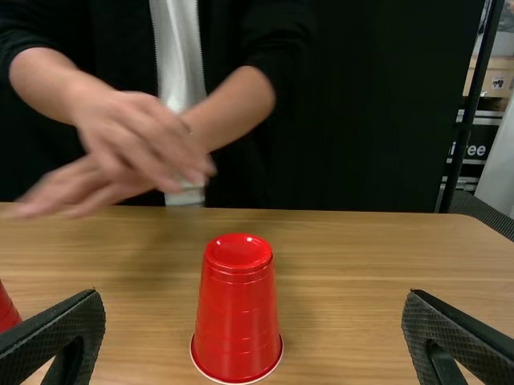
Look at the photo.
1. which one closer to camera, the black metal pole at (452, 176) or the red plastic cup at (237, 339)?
Checking the black metal pole at (452, 176) against the red plastic cup at (237, 339), the one with less depth is the red plastic cup.
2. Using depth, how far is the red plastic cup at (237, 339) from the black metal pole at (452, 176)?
As the crow flies, the red plastic cup at (237, 339) to the black metal pole at (452, 176) is 113.1 cm.
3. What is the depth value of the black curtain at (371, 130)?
Along the camera's viewing axis, the black curtain at (371, 130) is 89.0 cm out.
